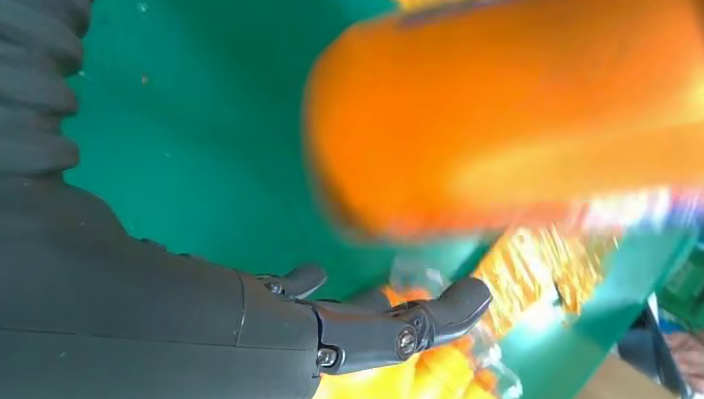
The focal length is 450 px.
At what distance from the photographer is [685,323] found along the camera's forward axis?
2.07 metres

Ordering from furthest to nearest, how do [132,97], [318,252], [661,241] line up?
[661,241] > [318,252] > [132,97]

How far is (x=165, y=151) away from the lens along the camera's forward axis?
9.04 inches

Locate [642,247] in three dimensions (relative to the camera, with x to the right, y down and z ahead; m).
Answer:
(0.413, 0.068, 0.606)

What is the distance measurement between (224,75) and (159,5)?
0.04m

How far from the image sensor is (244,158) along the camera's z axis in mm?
252

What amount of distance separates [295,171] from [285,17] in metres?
0.09

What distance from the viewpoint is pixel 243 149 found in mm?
249

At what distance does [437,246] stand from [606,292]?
0.37 meters

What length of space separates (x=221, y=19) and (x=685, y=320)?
8.422 ft

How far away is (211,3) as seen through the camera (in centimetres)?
21.8

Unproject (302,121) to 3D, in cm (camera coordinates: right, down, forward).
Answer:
(-2.8, -4.6, 26.4)

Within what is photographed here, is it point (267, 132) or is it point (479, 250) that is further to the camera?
point (479, 250)

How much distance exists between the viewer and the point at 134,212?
231mm

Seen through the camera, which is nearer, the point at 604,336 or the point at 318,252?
the point at 318,252

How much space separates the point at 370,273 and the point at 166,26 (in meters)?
0.21

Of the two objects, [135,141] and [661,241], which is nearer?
[135,141]

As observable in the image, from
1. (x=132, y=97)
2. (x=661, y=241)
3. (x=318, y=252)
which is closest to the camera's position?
(x=132, y=97)

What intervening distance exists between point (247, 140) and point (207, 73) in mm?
41

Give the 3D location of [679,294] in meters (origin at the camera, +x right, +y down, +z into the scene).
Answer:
(1.631, 0.475, 2.110)

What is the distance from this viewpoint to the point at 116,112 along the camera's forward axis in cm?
21.3

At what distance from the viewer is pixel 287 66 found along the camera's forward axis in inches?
9.76

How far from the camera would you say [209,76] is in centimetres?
22.9
